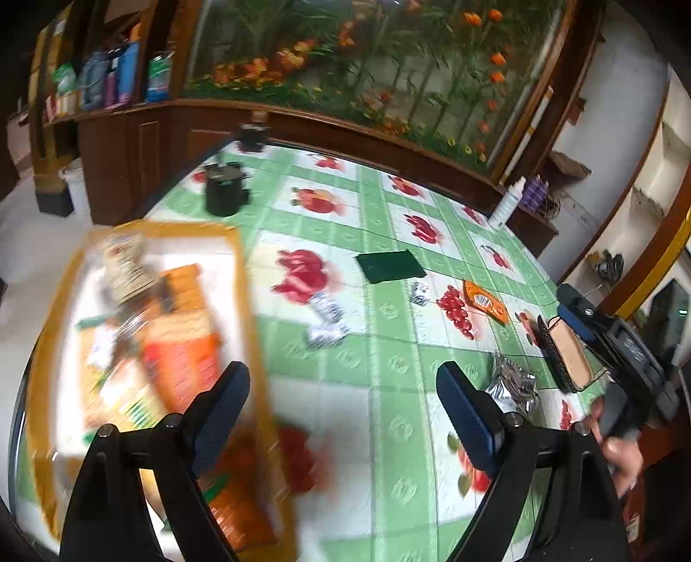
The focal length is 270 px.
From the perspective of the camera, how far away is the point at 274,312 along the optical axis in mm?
259

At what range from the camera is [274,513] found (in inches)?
5.21

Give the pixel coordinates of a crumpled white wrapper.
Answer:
(326, 320)

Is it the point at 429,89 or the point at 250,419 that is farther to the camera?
the point at 429,89

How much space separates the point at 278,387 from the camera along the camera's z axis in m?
0.209

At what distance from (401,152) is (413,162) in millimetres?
85

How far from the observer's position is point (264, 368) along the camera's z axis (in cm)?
21.7

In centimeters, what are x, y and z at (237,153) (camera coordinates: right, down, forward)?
(-23.3, -30.2, 49.4)

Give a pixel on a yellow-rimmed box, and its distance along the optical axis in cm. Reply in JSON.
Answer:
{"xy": [223, 295], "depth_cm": 24.6}

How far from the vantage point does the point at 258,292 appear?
0.884 ft

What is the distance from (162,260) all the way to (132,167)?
1328 millimetres

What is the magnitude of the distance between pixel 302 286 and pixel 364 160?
113.6cm

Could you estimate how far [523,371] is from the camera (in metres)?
0.276

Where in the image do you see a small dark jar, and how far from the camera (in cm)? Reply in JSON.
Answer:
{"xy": [254, 136], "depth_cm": 49.4}

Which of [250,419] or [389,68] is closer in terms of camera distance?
[250,419]

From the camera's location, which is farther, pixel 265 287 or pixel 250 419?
pixel 265 287

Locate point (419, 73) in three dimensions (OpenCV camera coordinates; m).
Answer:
(0.375, -1.076, 0.950)

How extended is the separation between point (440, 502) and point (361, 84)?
1.449 metres

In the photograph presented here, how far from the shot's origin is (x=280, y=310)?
263mm

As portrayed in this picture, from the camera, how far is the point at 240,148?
1.692ft

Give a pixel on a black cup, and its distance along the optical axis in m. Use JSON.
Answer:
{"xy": [225, 190], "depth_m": 0.308}
